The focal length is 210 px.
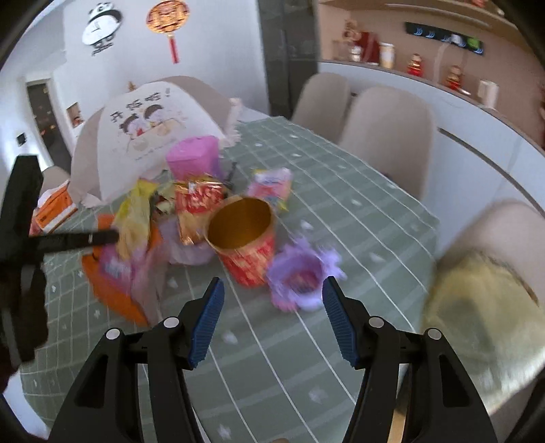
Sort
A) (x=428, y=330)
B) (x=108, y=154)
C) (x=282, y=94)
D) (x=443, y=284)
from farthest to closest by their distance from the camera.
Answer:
(x=282, y=94)
(x=108, y=154)
(x=443, y=284)
(x=428, y=330)

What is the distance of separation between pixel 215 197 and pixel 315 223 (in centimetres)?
14.6

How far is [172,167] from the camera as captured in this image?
12.45 inches

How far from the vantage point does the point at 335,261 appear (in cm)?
20.5

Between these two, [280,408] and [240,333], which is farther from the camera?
[240,333]

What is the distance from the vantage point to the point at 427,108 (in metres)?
0.549

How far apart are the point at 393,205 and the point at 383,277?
146 mm

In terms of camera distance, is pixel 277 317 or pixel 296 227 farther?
pixel 296 227

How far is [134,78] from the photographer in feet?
3.850

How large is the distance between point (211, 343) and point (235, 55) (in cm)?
219.4

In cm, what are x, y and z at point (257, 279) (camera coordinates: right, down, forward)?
(-1.8, 5.6, 23.2)

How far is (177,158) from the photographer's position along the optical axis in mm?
302

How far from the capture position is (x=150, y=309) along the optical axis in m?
0.213

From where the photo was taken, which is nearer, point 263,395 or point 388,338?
point 388,338

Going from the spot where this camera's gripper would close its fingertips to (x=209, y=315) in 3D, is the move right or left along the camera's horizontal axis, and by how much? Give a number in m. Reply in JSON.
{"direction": "left", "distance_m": 0.031}

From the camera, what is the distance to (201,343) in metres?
0.075

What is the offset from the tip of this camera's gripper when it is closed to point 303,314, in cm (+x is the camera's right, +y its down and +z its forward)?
(3.2, 5.4, 8.3)

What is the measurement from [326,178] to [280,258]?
8.46 inches

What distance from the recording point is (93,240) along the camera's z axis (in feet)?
0.552

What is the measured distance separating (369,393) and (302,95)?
1.334 meters

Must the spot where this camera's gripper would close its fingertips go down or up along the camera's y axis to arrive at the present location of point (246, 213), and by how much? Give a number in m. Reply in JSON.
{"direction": "up", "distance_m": 0.054}

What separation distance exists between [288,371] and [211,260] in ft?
0.554

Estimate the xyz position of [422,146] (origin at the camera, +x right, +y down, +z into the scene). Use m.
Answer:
(0.582, -0.325, 0.621)

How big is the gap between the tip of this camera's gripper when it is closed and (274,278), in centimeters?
8.7

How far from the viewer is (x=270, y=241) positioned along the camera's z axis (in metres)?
0.208

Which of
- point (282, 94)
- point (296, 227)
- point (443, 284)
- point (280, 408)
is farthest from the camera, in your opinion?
point (282, 94)

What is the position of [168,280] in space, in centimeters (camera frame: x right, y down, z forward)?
(-14.0, 6.8, 25.3)
